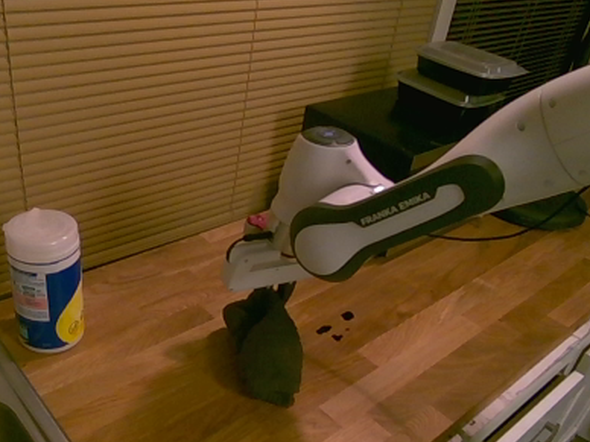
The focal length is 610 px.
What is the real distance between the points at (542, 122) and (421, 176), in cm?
11.8
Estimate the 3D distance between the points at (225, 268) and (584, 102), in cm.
49.5
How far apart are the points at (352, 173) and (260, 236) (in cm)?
16.1
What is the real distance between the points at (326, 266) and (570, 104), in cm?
29.4
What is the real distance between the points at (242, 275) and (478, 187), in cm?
37.1
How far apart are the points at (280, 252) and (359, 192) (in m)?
0.17
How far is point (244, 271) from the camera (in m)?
0.88
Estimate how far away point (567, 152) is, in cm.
56.6
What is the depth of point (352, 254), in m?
0.70
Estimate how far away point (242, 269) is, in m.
0.88
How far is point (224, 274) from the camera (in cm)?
90.2
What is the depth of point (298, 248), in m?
0.73
